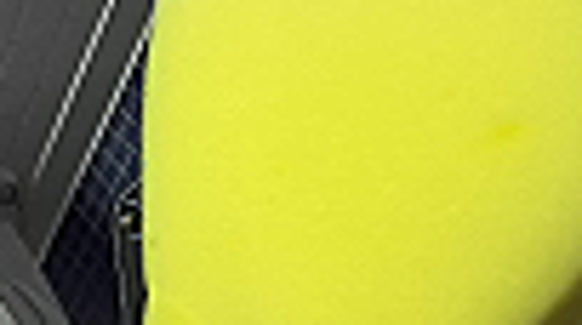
Query: Camera distance of the spot at (88, 322), in inches?
Result: Relative to the camera, the spot at (88, 322) sits at a depth of 43.9 inches.
Query: I need to know: is the spot at (31, 191) over 27 inches from the camera? Write 1 for yes and 0 for no.
Result: 1
Query: How much deeper does the spot at (94, 276) sit in the image than the spot at (77, 2), in inches?
Result: Subtracting the depth of the spot at (77, 2) from that of the spot at (94, 276) gives 7.0 inches.
